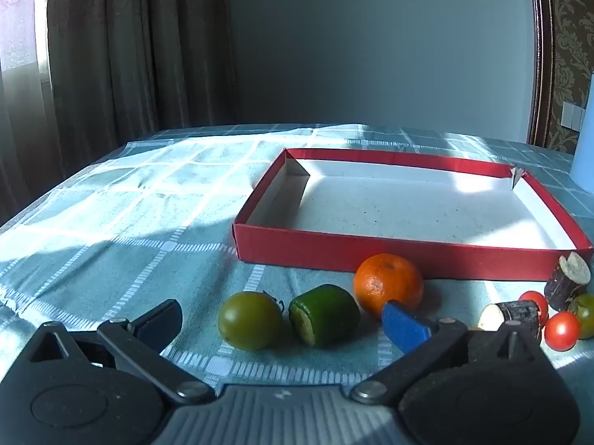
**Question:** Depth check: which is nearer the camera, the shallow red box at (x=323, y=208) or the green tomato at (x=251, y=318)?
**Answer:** green tomato

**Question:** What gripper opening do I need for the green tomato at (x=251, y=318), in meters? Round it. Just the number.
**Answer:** 0.03

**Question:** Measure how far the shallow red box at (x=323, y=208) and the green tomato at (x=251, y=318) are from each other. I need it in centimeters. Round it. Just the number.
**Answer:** 17

